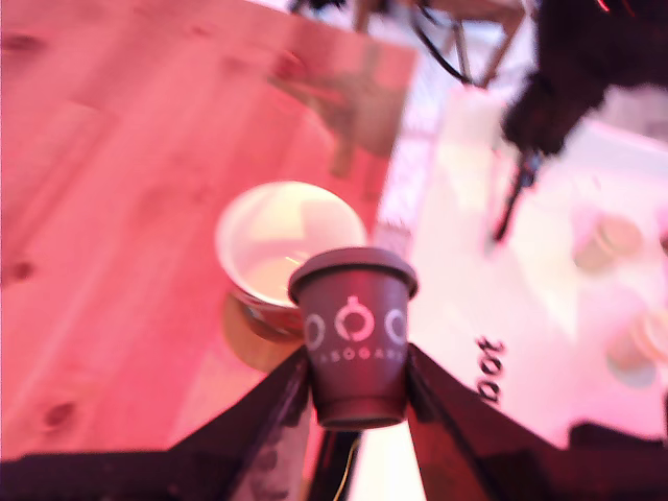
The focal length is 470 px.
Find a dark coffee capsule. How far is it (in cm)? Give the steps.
Position in the image: (355, 333)
Opposite edges: (353, 248), (353, 429)
Span in the image = 429 - 248 = 181 px
True span ≈ 4.1 cm
Distance from the camera = focal length * true span / span in the image = 470 * 4.1 / 181 = 10.6 cm
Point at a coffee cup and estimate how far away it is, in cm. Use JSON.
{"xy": [287, 244], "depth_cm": 31.5}
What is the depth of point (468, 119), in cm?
44.6
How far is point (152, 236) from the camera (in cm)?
34.1
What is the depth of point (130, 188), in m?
0.36
